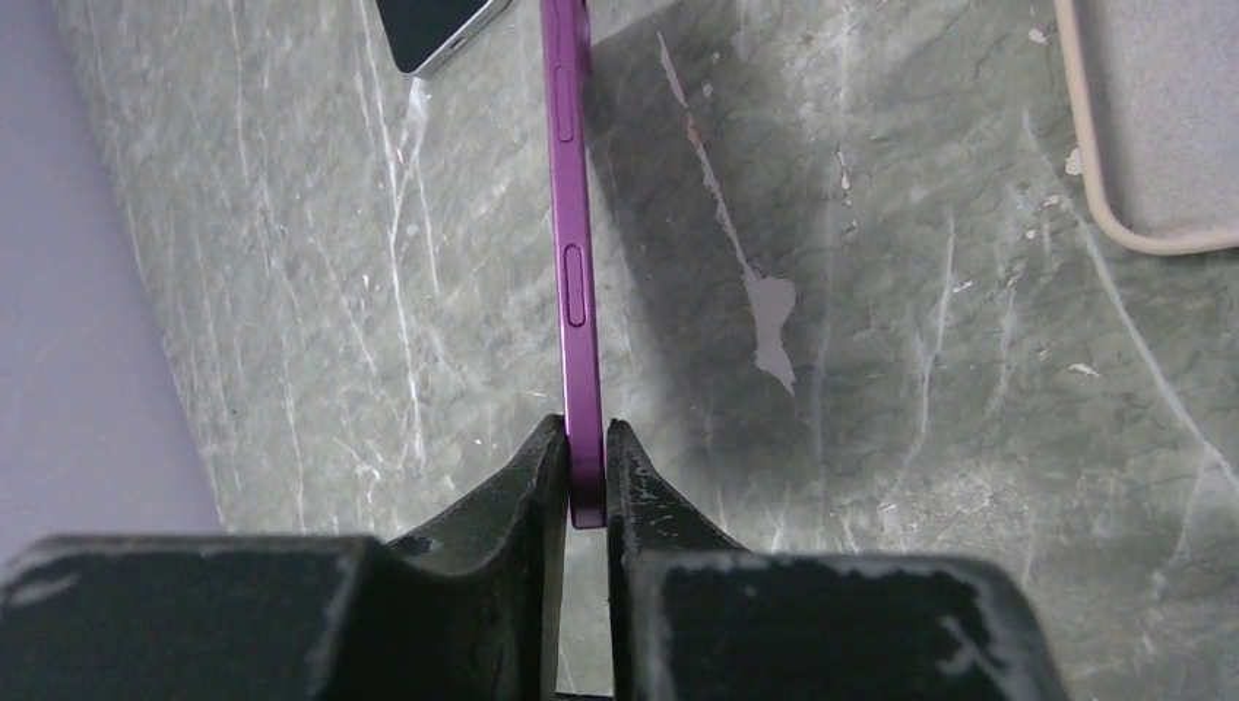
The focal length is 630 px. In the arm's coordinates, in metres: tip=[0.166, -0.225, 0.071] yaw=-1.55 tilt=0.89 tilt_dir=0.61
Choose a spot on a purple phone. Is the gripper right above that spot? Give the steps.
Purple phone: at (579, 365)
Spot straight below the gripper: (713, 379)
Gap right in the picture ≈ 0.000 m
Gap up in the picture ≈ 0.016 m
Picture right, in the arm's axes = (cos(yaw), sin(yaw)) = (cos(-1.55), sin(-1.55)) = (0.021, -1.000)
Picture up, in the arm's axes = (-sin(yaw), cos(yaw)) = (1.000, 0.021)
Move = gap right × picture right + gap up × picture up = 0.000 × (0.021, -1.000) + 0.016 × (1.000, 0.021) = (0.016, 0.000) m
Target = tip + move = (0.166, -0.225) + (0.016, 0.000) = (0.182, -0.225) m
Distance to move = √(0.016² + 0.000²) = 0.016 m
Lined up (within 0.02 m)? 0.016 < 0.02, so yes
